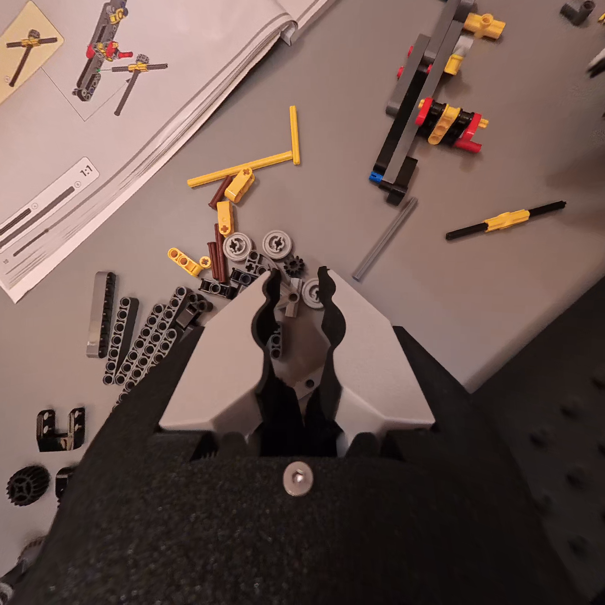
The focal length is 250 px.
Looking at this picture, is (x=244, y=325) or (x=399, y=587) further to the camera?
(x=244, y=325)

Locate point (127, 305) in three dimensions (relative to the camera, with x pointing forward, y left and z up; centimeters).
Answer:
(15.9, 10.9, -0.2)

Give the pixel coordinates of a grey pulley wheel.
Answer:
(312, 293)

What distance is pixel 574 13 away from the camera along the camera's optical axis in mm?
161

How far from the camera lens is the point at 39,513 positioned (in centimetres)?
15.8

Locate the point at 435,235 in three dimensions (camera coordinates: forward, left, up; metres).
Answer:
(0.160, -0.083, 0.042)

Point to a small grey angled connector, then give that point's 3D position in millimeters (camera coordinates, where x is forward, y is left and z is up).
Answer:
(292, 299), at (157, 6, 2)

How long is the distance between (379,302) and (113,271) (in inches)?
6.91

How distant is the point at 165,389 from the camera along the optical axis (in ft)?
0.235

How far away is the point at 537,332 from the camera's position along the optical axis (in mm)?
151

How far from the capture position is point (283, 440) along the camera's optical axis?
0.493ft

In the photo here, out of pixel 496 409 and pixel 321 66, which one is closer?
pixel 496 409

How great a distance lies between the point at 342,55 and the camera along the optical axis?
17.2 centimetres

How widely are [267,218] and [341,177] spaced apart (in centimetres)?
5.5

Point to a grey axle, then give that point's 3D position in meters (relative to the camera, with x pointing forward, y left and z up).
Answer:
[386, 239], at (0.157, -0.052, 0.039)

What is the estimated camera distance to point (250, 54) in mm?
162

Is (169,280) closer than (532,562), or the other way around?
(532,562)

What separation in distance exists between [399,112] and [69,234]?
231mm

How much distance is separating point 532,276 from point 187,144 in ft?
0.780

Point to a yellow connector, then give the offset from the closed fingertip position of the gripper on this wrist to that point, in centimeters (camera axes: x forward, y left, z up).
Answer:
(505,220), offset (-0.2, -12.1, 3.4)

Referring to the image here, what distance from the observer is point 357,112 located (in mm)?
169
